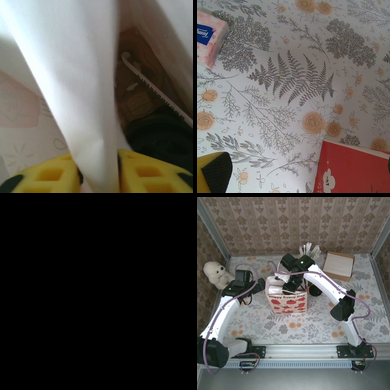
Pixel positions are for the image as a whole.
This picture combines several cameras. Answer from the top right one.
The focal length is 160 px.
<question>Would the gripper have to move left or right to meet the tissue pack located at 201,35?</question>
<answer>left</answer>
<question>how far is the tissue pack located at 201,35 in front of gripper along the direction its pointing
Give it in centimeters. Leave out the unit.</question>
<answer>18.1</answer>
